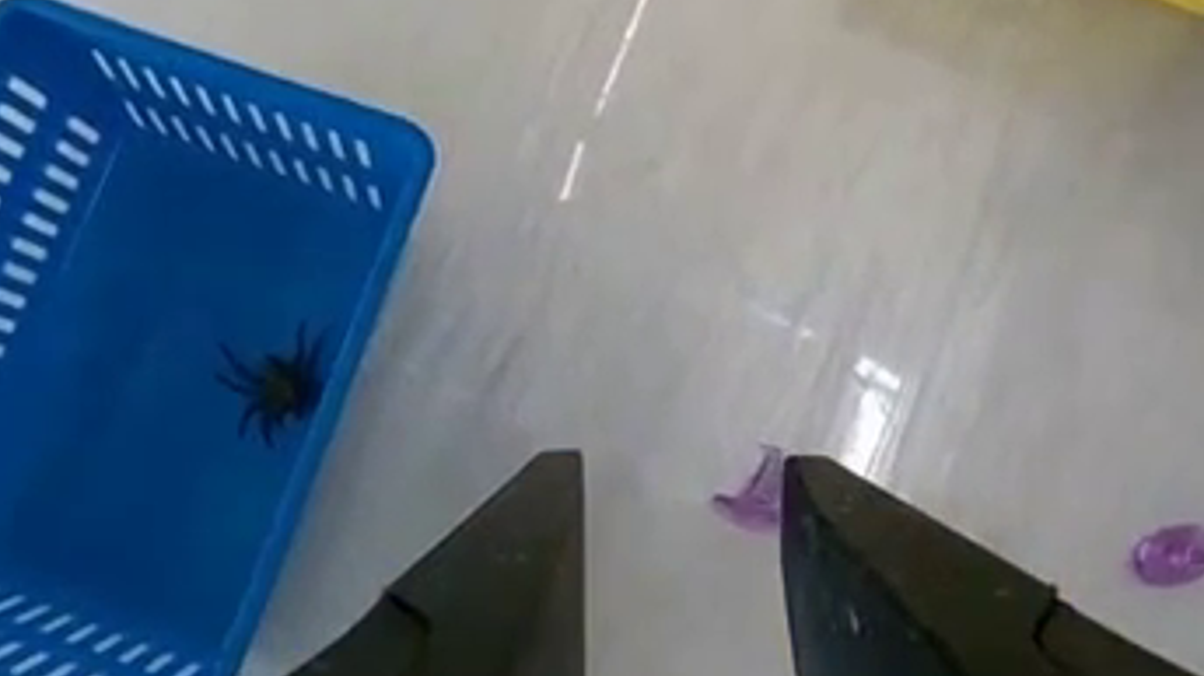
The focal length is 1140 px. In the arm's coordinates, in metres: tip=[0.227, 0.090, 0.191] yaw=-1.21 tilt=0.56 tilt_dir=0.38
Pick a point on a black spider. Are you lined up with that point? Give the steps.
Black spider: pixel (281, 383)
Where the gripper would land: (637, 533)
Error right in the image ~ -0.095 m
Error up in the image ~ 0.039 m
Image right, in the arm's axes = (cos(yaw), sin(yaw)) = (cos(-1.21), sin(-1.21)) = (0.353, -0.936)
Image up, in the arm's axes = (-sin(yaw), cos(yaw)) = (0.936, 0.353)
Move = error right * image right + error up * image up = -0.095 * (0.353, -0.936) + 0.039 * (0.936, 0.353) = (0.003, 0.103) m
Goal = tip + move = (0.227, 0.090) + (0.003, 0.103) = (0.230, 0.193) m
Distance to move = sqrt(0.003**2 + 0.103**2) = 0.103 m
Lined up (within 0.02 m)? 0.103 >= 0.02, so no
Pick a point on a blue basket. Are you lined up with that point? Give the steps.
Blue basket: pixel (26, 520)
Where the gripper would land: (637, 533)
Error right in the image ~ -0.163 m
Error up in the image ~ 0.003 m
Image right, in the arm's axes = (cos(yaw), sin(yaw)) = (cos(-1.21), sin(-1.21)) = (0.353, -0.936)
Image up, in the arm's axes = (-sin(yaw), cos(yaw)) = (0.936, 0.353)
Move = error right * image right + error up * image up = -0.163 * (0.353, -0.936) + 0.003 * (0.936, 0.353) = (-0.055, 0.154) m
Goal = tip + move = (0.227, 0.090) + (-0.055, 0.154) = (0.172, 0.244) m
Distance to move = sqrt((-0.055)**2 + 0.154**2) = 0.164 m
Lined up (within 0.02 m)? 0.164 >= 0.02, so no
